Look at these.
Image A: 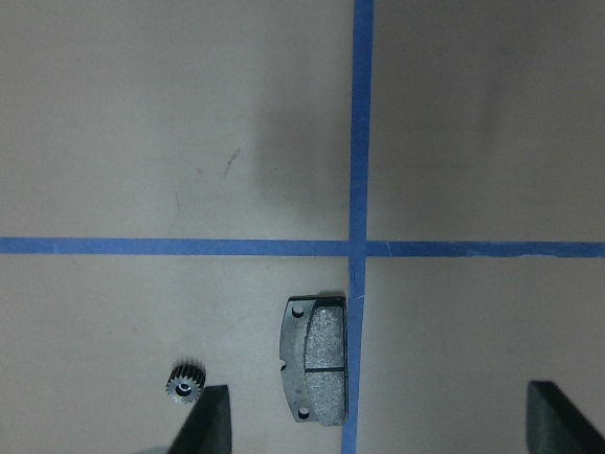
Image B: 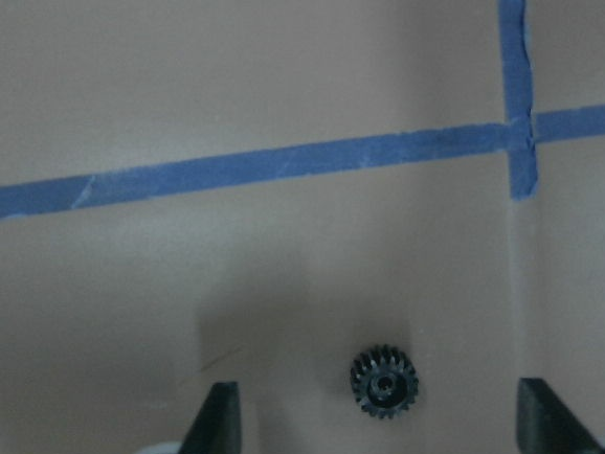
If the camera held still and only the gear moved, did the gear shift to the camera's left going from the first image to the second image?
no

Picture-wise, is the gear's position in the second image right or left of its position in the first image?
right

